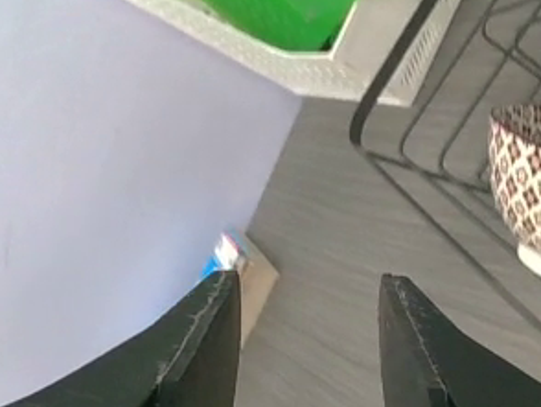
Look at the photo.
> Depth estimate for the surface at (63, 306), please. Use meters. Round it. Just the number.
0.80
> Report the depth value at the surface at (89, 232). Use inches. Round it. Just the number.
31
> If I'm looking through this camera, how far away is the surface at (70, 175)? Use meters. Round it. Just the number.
0.78
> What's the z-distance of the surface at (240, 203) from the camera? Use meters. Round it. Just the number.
0.85
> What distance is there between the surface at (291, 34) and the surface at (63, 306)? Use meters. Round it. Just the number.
0.38
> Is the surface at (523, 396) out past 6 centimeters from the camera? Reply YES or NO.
YES
